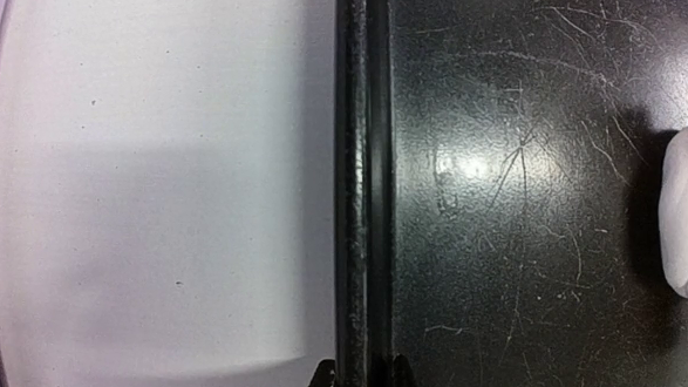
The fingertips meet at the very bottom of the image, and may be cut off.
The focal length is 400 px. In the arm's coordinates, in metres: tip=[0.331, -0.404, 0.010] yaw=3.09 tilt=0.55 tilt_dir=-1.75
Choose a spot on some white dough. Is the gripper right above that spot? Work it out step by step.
White dough: pixel (685, 221)
Where the gripper would land: (357, 368)
Offset right in the image ≈ 0.100 m
Offset up in the image ≈ 0.037 m
Image right, in the arm's axes = (cos(yaw), sin(yaw)) = (cos(3.09), sin(3.09)) = (-0.999, 0.052)
Image up, in the arm's axes = (-sin(yaw), cos(yaw)) = (-0.052, -0.999)
Move = offset right · image right + offset up · image up = 0.100 · (-0.999, 0.052) + 0.037 · (-0.052, -0.999) = (-0.102, -0.032) m
New position = tip + move = (0.331, -0.404) + (-0.102, -0.032) = (0.229, -0.436) m
Distance to move = √((-0.102)² + (-0.032)²) = 0.107 m
Lined up (within 0.02 m)? 0.107 ≥ 0.02, so no
